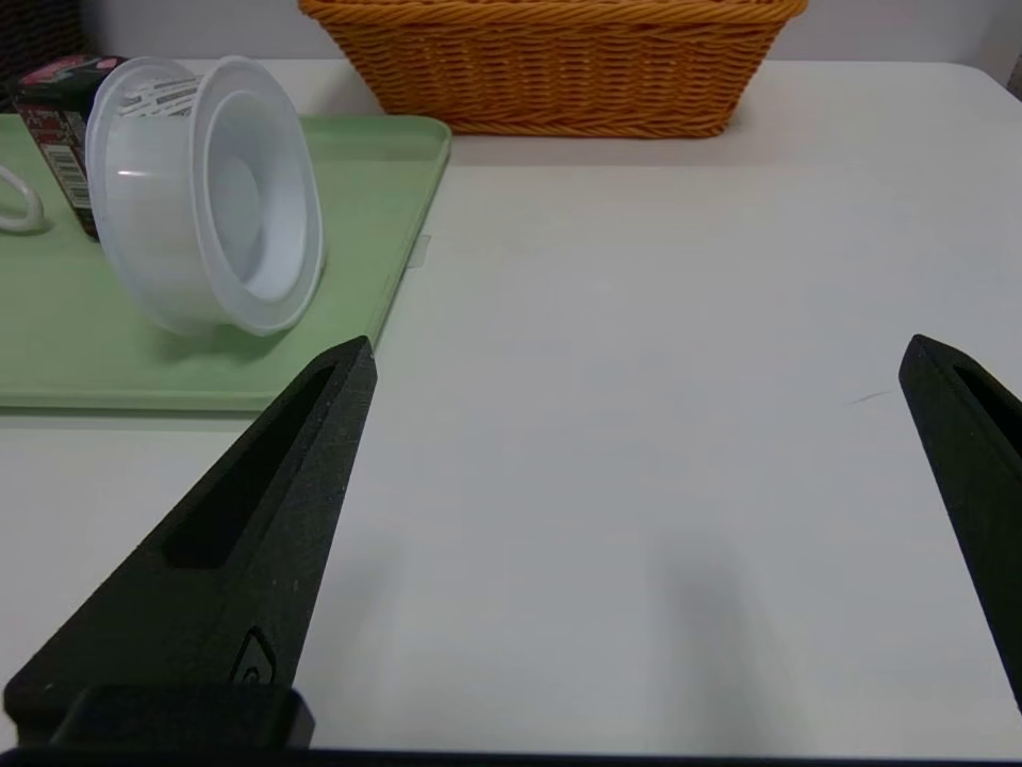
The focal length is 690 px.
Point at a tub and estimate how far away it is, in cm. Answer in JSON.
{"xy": [202, 197], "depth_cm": 23.4}
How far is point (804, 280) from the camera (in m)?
0.333
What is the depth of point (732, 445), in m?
0.253
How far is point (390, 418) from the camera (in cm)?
26.3
